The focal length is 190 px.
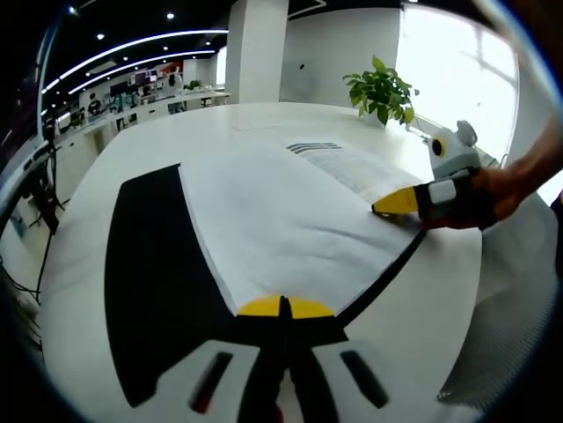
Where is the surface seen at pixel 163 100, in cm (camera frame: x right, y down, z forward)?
(-170.5, -157.0, 186.5)

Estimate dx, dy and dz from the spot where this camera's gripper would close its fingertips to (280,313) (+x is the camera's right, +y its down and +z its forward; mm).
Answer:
(-5, -8, -33)

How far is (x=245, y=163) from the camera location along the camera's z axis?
0.275 meters

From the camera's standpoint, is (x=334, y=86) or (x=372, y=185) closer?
(x=372, y=185)

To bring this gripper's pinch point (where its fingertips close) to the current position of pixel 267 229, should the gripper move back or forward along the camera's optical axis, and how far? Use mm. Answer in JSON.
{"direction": "forward", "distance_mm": 56}

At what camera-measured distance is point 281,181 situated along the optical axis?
239 mm

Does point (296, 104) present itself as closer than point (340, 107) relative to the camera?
Yes

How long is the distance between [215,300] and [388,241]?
0.165 m

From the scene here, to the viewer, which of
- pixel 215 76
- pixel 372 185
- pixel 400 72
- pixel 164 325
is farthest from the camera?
pixel 215 76

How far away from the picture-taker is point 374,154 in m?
0.387

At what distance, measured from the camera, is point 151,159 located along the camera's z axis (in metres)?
0.297

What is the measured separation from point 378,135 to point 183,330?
2.474ft

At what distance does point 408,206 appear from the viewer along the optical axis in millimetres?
164

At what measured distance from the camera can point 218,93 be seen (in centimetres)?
200.7

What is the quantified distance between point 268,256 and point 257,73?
2.968m

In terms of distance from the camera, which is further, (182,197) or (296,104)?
(296,104)

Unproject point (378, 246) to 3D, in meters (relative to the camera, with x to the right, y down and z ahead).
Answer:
(0.092, 0.033, 0.160)

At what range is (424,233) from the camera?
18.8 cm

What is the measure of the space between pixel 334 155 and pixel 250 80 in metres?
2.715

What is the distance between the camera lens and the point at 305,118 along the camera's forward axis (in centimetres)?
63.9

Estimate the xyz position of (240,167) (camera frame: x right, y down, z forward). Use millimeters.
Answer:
(-63, -65, 264)

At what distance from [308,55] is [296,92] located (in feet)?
2.596

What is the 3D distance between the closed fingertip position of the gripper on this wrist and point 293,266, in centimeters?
3.1

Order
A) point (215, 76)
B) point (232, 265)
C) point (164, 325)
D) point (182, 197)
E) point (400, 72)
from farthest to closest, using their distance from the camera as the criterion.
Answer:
point (215, 76) → point (400, 72) → point (182, 197) → point (232, 265) → point (164, 325)

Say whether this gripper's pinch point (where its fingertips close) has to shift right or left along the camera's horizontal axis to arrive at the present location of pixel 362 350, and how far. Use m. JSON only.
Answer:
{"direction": "right", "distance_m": 0.025}

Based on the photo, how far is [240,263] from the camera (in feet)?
0.461

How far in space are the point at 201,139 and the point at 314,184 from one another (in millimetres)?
302
